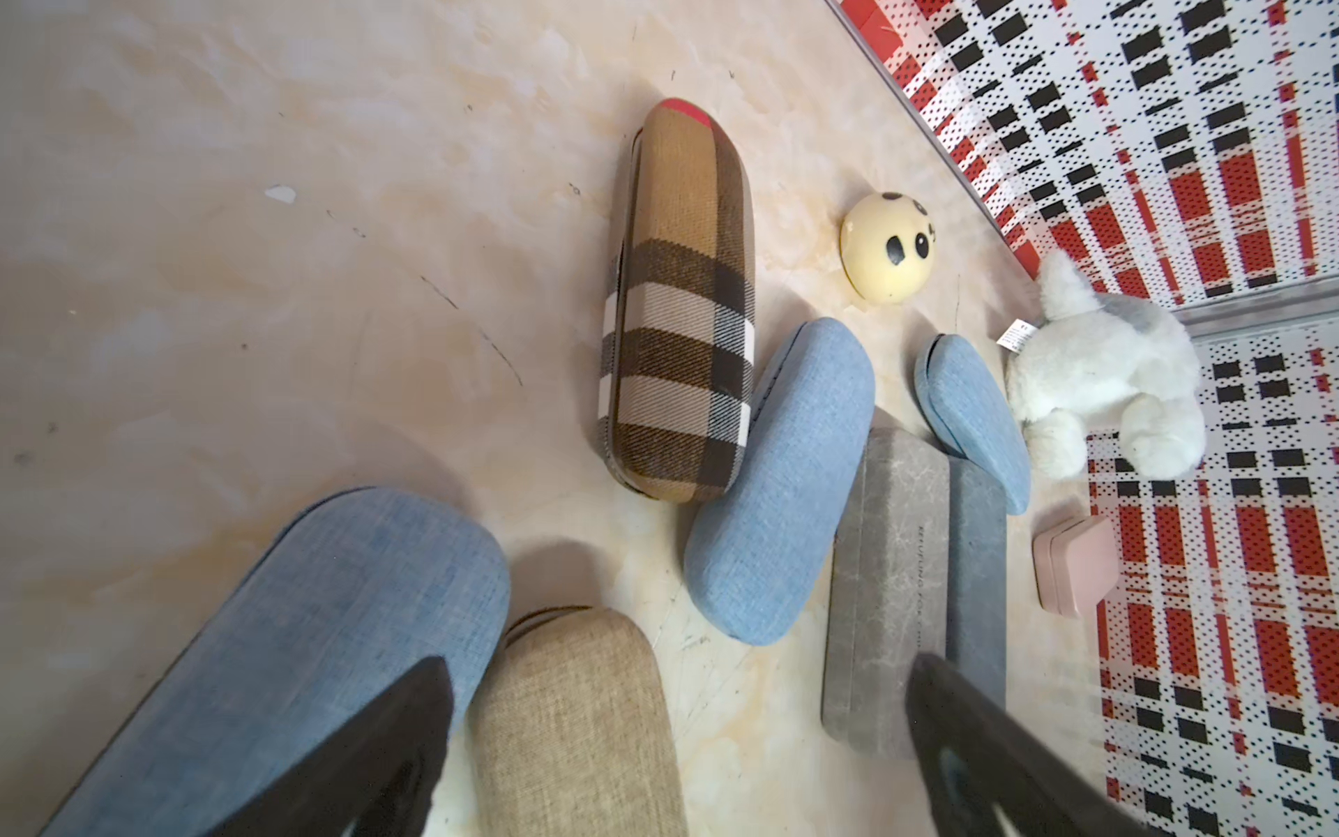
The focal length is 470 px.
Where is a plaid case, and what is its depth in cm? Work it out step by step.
Location: (676, 367)
Endpoints: (668, 500), (694, 106)
Size in the image = √((694 − 668)² + (500 − 106)²) = 395 px
True size ≈ 15.3 cm
Depth = focal length × true size ÷ size in the image = 470 × 15.3 ÷ 395 = 18.2 cm
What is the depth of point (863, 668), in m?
0.24
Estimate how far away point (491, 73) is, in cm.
18.3
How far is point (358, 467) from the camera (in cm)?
14.3
